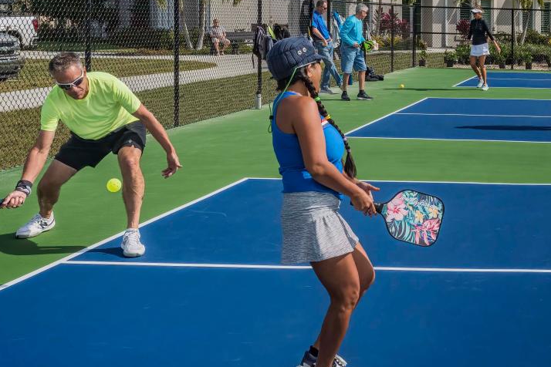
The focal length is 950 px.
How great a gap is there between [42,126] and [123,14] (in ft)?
131

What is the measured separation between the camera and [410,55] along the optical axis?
135ft

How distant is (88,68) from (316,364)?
30.9ft

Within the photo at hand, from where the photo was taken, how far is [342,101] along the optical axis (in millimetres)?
20486

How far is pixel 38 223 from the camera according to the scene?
27.3 ft

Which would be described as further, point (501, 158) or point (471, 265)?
point (501, 158)

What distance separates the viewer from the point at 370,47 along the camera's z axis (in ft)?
71.7

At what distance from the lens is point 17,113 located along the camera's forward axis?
57.3 ft

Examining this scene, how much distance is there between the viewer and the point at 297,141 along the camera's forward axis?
4.43 m

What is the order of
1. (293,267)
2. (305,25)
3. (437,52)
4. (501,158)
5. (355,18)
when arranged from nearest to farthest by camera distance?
(293,267), (501,158), (355,18), (305,25), (437,52)

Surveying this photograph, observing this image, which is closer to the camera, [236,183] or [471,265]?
[471,265]

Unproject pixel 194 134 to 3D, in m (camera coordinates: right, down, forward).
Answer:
(-1.28, -0.77, 15.00)

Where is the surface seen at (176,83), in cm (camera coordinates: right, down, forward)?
(-164, -165, 1573)

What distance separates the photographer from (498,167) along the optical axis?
1186 centimetres

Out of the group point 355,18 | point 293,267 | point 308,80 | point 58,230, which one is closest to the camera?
point 308,80

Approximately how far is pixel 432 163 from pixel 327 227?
8.00 m

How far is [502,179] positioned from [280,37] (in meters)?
10.3

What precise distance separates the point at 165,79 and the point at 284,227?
20.0 m

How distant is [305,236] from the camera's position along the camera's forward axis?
444 cm

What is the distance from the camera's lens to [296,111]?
14.2 ft

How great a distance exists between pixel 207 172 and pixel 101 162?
1.51 metres

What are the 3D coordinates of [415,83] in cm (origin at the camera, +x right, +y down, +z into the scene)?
(385, -275, 2608)

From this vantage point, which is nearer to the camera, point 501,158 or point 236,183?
point 236,183
